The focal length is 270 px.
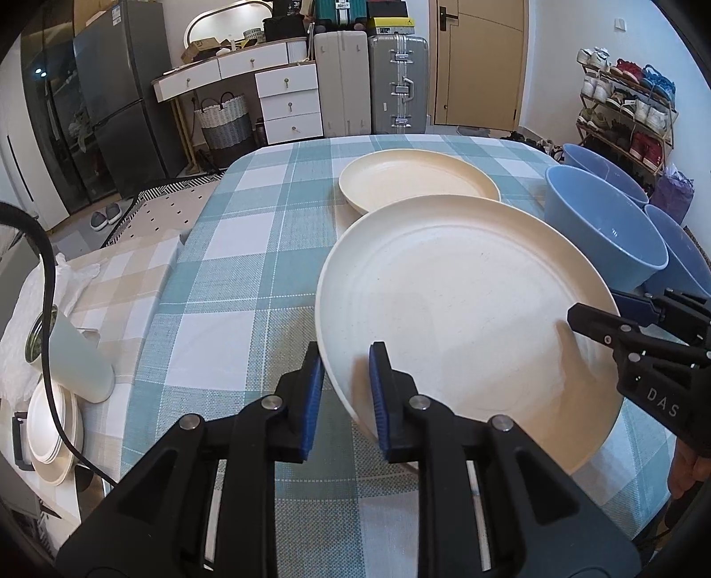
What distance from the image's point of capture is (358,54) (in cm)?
134.2

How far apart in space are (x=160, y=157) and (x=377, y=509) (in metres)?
2.353

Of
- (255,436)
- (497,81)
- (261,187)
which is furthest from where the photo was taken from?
(497,81)

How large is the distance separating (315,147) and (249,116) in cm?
176.8

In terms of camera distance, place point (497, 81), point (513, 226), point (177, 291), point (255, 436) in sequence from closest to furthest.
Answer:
1. point (255, 436)
2. point (513, 226)
3. point (177, 291)
4. point (497, 81)

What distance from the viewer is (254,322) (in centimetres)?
25.2

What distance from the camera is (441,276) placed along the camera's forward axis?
19.1 centimetres

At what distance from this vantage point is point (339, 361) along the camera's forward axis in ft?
0.433

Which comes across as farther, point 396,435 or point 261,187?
point 261,187

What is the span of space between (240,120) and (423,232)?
205.6 cm

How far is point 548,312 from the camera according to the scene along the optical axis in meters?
0.173

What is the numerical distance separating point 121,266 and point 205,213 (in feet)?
1.078

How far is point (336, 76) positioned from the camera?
146.3 centimetres

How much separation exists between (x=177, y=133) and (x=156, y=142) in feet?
1.020

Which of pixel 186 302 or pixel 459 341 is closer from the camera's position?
pixel 459 341

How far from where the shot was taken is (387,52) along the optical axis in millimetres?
1335

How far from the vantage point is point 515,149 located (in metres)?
0.562

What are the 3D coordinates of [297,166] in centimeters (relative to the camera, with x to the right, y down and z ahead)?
(-9.7, -21.7, 48.7)

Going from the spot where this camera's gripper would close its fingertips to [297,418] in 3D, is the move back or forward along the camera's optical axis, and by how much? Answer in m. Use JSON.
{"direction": "back", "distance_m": 0.058}

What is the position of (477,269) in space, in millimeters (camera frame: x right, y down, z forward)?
(100, -8, 196)

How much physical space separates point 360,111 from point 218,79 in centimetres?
104.4

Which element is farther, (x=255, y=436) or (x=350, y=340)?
(x=350, y=340)

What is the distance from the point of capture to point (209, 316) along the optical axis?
25.9cm

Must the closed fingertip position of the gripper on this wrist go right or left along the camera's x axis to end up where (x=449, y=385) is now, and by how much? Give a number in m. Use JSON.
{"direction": "right", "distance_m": 0.060}

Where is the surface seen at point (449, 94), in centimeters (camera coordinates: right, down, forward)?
(99.0, -181.1, 209.5)

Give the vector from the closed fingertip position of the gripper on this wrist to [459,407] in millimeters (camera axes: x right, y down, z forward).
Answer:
(64, 39, 5)

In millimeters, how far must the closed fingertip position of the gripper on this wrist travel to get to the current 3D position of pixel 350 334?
19
